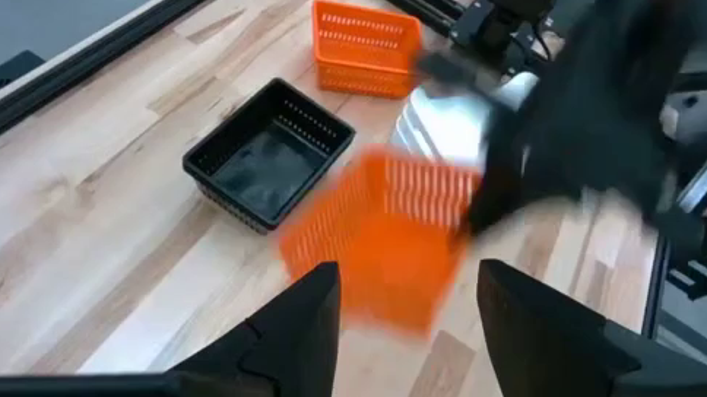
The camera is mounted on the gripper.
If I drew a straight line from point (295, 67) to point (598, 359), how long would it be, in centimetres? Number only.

63.3

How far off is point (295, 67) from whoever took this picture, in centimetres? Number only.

65.1

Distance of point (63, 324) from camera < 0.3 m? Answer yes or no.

No

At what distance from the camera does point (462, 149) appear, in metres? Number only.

0.495

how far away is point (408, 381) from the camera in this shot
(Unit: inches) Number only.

18.8

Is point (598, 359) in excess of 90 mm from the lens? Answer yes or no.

No

